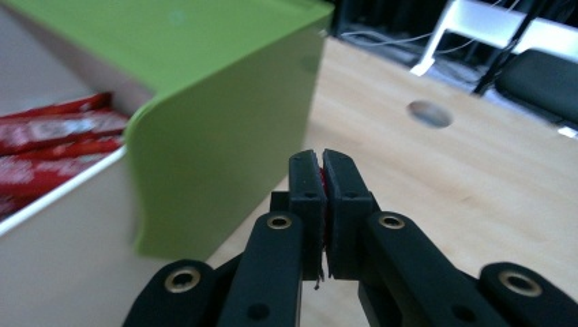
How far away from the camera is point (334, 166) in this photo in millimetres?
95

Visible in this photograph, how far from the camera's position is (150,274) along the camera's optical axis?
15.2cm

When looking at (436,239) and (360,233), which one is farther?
(436,239)

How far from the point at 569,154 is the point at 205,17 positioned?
38.9cm

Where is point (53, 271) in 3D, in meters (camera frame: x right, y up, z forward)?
(-0.077, -0.036, 0.097)

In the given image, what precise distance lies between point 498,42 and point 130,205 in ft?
5.949

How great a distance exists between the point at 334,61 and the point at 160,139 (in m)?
0.338

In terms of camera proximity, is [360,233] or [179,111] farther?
[179,111]

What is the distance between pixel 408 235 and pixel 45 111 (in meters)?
0.212

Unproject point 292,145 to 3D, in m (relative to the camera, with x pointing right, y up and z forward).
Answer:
(0.003, 0.013, 0.222)

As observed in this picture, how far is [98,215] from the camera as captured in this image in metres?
0.100

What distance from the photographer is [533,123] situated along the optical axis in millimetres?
350

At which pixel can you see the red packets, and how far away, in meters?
[48,145], 0.156 meters

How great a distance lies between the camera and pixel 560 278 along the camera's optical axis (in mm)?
215

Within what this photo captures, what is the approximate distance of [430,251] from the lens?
0.060 m

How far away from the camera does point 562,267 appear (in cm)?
22.1

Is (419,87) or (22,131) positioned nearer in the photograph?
(22,131)

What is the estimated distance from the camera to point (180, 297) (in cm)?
5.2
